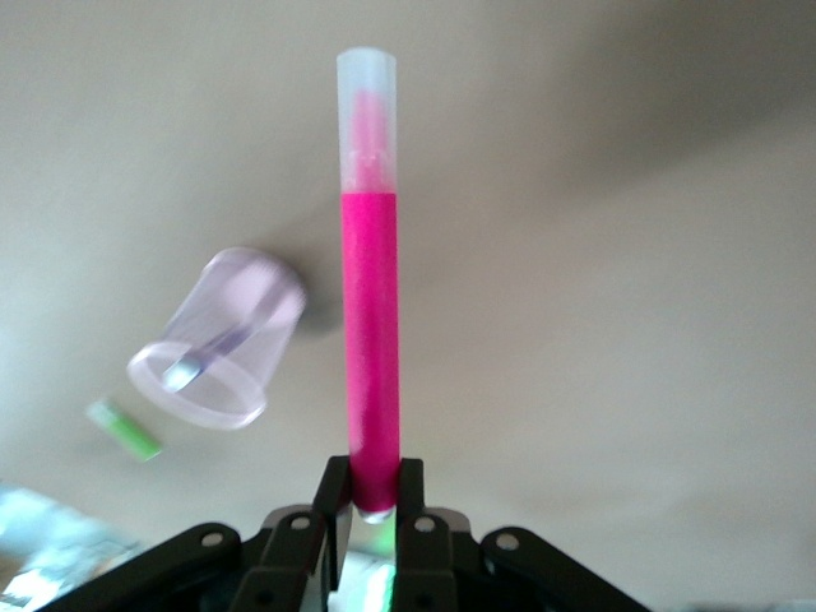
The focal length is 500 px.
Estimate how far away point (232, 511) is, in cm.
87.2
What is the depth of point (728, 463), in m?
0.44
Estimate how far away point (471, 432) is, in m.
0.49
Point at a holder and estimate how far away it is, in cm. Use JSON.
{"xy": [219, 341], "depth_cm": 31.6}
